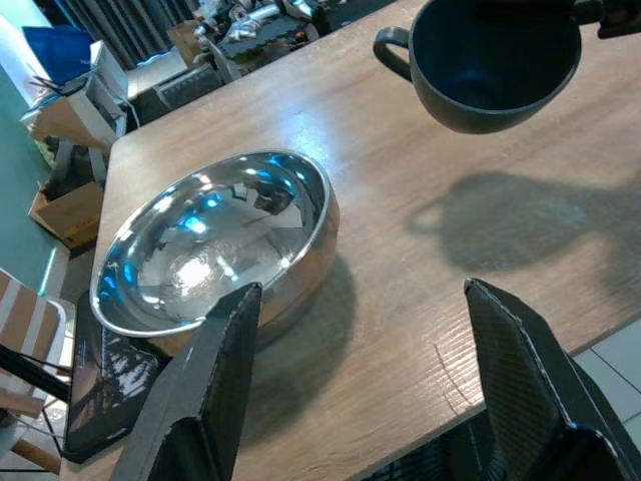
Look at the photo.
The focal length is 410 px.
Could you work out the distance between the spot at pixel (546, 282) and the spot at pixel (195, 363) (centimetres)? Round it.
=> 24 centimetres
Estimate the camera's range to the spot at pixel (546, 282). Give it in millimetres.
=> 254 millimetres
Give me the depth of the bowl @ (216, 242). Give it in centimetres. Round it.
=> 32 centimetres
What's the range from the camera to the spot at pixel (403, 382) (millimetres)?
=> 239 millimetres
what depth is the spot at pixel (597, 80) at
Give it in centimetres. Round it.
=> 38 centimetres
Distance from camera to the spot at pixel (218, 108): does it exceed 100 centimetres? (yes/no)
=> no
